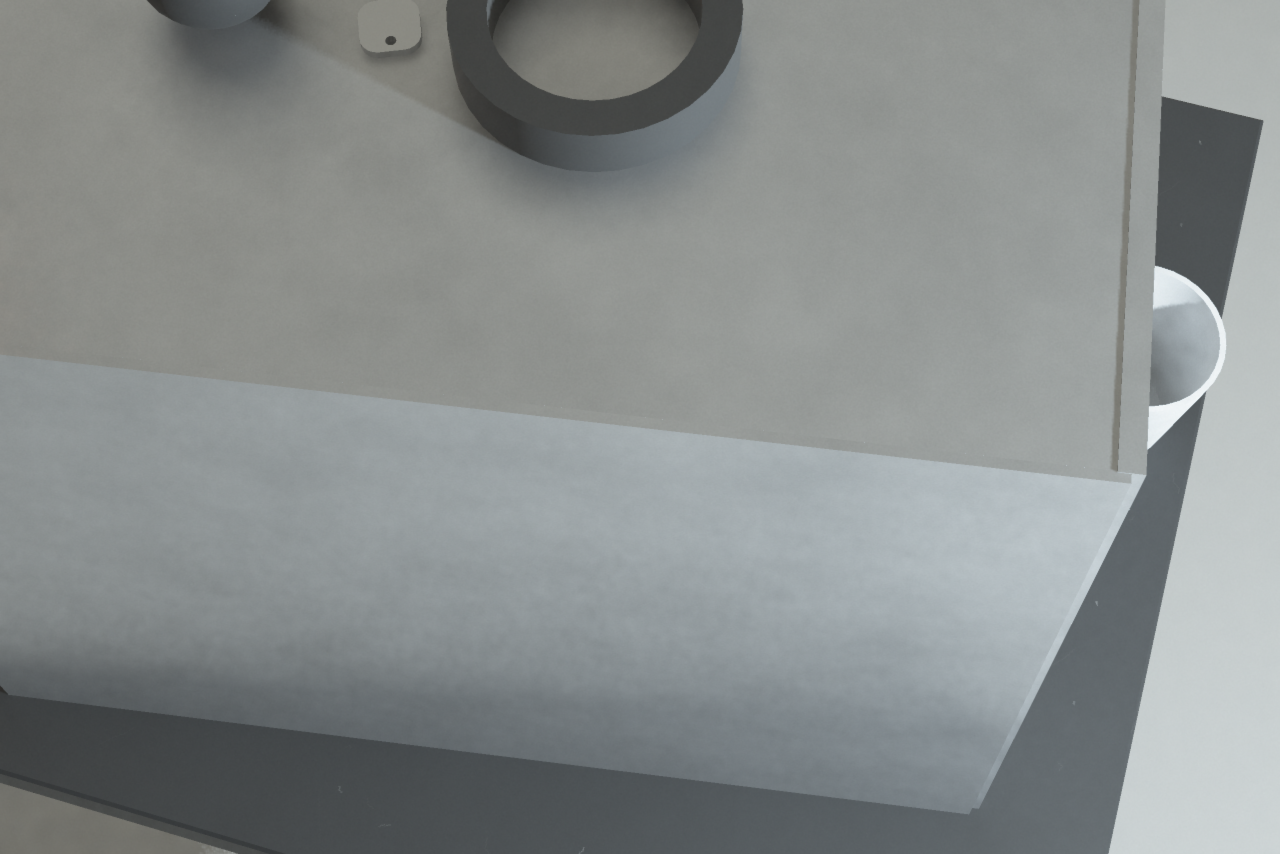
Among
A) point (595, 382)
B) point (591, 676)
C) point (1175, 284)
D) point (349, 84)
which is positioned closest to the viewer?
point (595, 382)

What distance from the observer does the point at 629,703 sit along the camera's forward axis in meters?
1.021

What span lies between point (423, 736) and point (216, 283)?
0.417 metres

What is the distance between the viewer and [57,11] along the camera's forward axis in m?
0.806

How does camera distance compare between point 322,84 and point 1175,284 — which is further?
point 1175,284

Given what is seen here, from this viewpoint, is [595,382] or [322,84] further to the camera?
[322,84]

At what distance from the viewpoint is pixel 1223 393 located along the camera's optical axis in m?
2.018

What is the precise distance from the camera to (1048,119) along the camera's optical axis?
782 mm

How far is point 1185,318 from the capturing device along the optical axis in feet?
3.795

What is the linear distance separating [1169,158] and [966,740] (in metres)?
0.432

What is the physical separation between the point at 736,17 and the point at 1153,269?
16.9cm

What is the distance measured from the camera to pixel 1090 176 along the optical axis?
772 millimetres

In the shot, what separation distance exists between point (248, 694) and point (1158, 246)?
565 mm

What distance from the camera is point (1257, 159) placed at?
6.951 ft

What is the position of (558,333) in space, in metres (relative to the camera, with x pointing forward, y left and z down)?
(0.750, 0.028, -0.032)

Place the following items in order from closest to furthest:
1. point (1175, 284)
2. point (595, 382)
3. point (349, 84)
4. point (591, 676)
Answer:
point (595, 382) < point (349, 84) < point (591, 676) < point (1175, 284)

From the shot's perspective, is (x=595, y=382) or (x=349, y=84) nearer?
(x=595, y=382)

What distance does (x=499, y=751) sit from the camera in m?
1.127

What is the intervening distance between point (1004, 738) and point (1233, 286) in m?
1.169

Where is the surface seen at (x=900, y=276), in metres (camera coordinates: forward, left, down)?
(0.757, -0.089, -0.052)

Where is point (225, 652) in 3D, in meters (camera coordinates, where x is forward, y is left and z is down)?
(1.032, 0.194, 0.105)

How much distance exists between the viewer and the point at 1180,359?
3.858 ft

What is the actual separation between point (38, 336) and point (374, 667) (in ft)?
1.038
